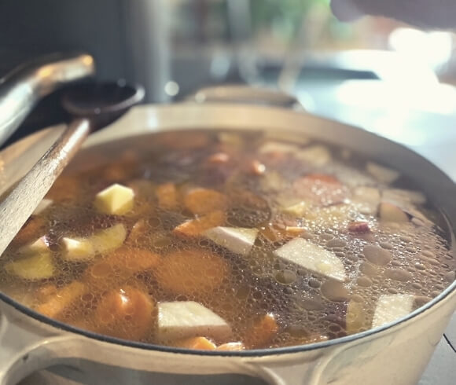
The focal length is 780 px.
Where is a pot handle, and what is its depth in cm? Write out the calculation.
Location: (246, 96)
Edge pixels: (189, 96), (299, 102)
Size in the image = √((299 − 189)² + (102 − 96)²) = 110 px
Real size ≈ 9.7 cm
Depth = focal length × real size ÷ size in the image = 780 × 9.7 ÷ 110 = 68.8 cm
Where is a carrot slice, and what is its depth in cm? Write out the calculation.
Location: (192, 272)
Edge pixels: (156, 273), (229, 269)
Size in the image = √((229 − 156)² + (273 − 269)²) = 73 px
Real size ≈ 4.0 cm
Depth = focal length × real size ÷ size in the image = 780 × 4.0 ÷ 73 = 42.7 cm
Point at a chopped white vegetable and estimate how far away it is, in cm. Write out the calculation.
Location: (189, 321)
Edge pixels: (158, 317), (230, 328)
Size in the image = √((230 − 158)² + (328 − 317)²) = 73 px
Real size ≈ 3.7 cm
Depth = focal length × real size ÷ size in the image = 780 × 3.7 ÷ 73 = 39.5 cm
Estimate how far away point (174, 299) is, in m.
0.41
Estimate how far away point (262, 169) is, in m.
0.55
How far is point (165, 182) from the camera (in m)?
0.53
